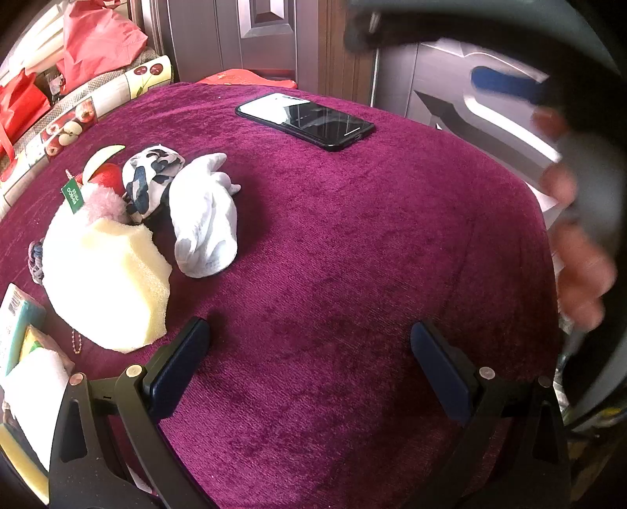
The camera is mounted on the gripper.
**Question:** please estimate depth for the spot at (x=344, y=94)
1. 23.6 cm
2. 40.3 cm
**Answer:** 2

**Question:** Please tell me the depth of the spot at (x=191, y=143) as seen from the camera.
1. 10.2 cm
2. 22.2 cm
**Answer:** 2

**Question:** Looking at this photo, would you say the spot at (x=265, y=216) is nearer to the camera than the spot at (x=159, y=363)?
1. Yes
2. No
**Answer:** 2

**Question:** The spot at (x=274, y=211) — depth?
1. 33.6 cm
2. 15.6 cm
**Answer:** 2

